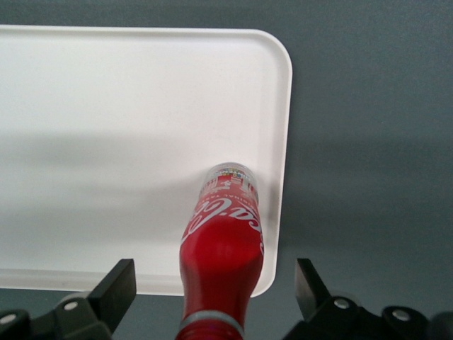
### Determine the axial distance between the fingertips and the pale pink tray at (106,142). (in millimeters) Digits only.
114

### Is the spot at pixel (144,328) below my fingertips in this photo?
yes

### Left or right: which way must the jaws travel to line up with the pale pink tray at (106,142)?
left

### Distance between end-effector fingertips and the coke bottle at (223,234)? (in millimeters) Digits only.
22

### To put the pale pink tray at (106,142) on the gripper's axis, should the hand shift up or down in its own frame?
up

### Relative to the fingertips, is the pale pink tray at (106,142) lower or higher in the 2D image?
higher

